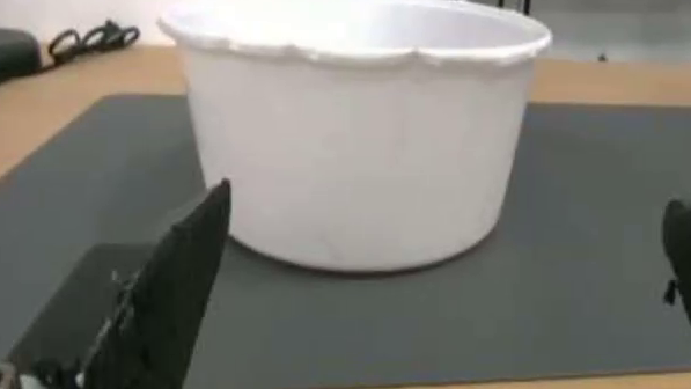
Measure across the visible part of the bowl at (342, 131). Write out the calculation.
True size ≈ 18.6 cm
Edge pixels: (192, 126), (518, 138)
Size in pixels = √((518 - 192)² + (138 - 126)²) = 326 px
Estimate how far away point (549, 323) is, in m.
0.289
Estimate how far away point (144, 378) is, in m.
0.094
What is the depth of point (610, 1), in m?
3.052
